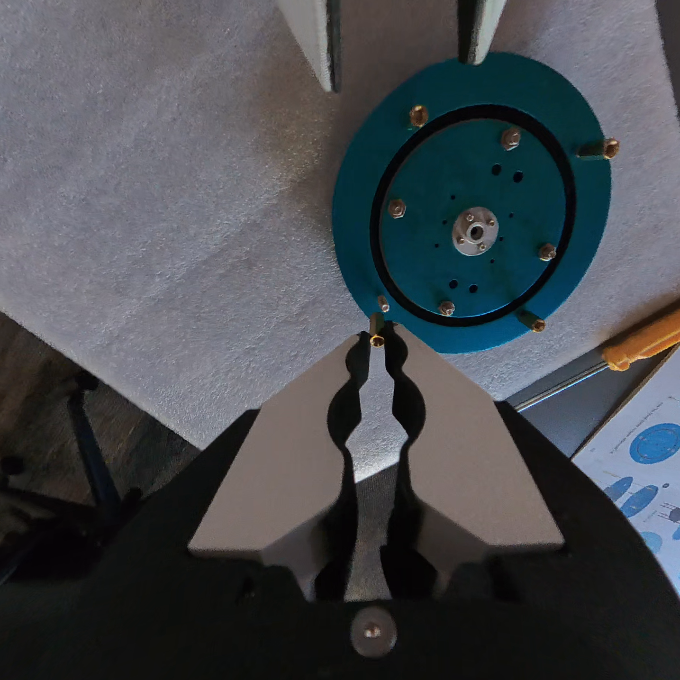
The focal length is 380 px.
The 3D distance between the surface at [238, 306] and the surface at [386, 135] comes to 11 cm.
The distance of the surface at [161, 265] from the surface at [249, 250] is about 4 cm.
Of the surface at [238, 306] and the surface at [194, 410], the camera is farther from the surface at [194, 410].
